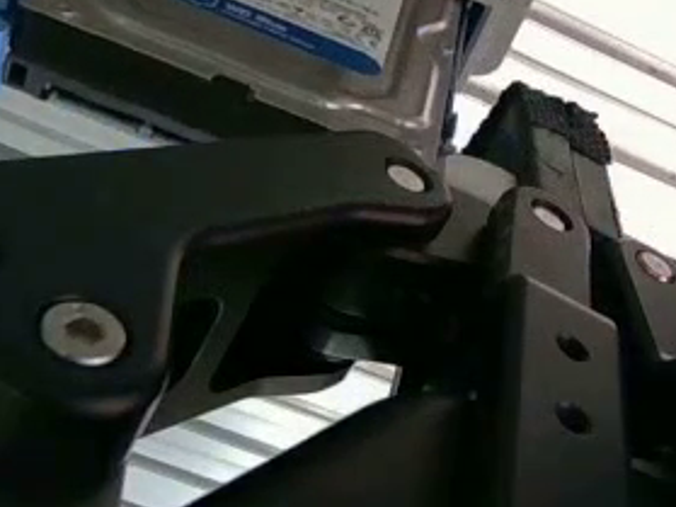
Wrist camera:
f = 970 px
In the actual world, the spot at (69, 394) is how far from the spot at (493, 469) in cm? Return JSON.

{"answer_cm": 3.1}

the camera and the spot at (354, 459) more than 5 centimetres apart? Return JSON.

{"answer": true}

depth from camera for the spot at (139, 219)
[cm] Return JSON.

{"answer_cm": 8.9}

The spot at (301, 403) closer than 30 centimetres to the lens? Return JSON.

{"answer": false}

